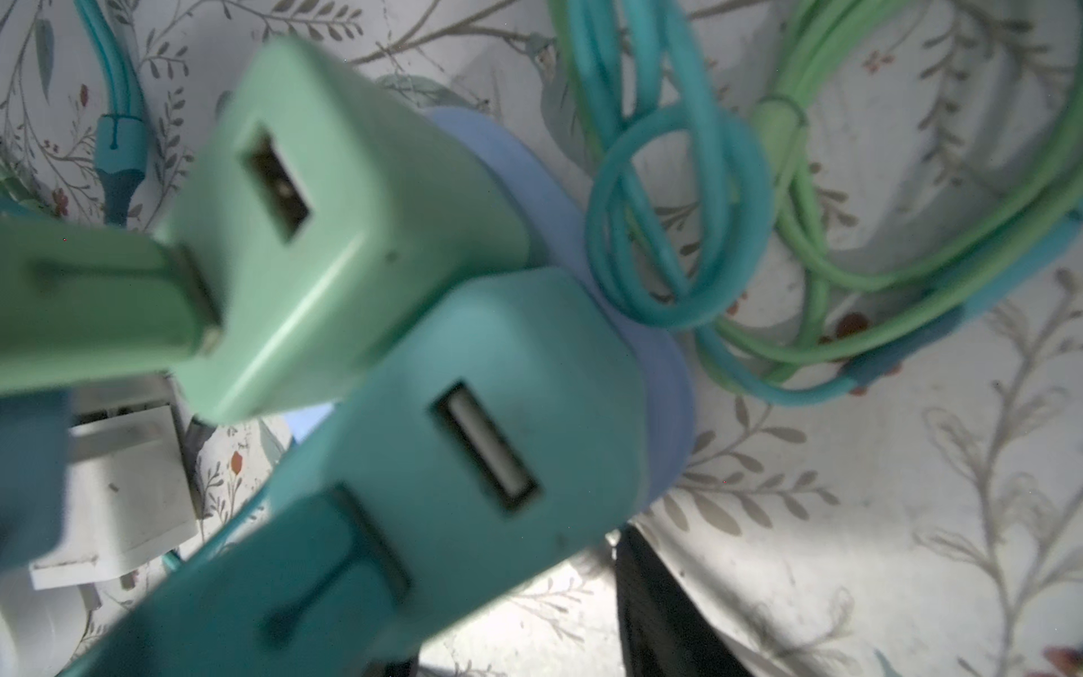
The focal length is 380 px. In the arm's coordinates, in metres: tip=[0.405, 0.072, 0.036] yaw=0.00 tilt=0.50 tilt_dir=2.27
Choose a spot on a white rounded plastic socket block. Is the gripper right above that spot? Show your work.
White rounded plastic socket block: pixel (130, 515)
Spot straight below the gripper: (545, 495)
Error right in the image ≈ -0.160 m
Error up in the image ≈ -0.022 m
Image right, in the arm's axes = (cos(yaw), sin(yaw)) = (cos(0.00), sin(0.00)) = (1.000, 0.000)
Image up, in the arm's axes = (-sin(yaw), cos(yaw)) = (0.000, 1.000)
Move = error right · image right + error up · image up = -0.160 · (1.000, 0.000) + (-0.022) · (0.000, 1.000) = (-0.160, -0.022) m
Target = tip + move = (0.405, 0.072) + (-0.160, -0.022) = (0.245, 0.050) m
Length of the move = √((-0.160)² + (-0.022)²) = 0.162 m
Lined up (within 0.02 m)? 0.162 ≥ 0.02, so no
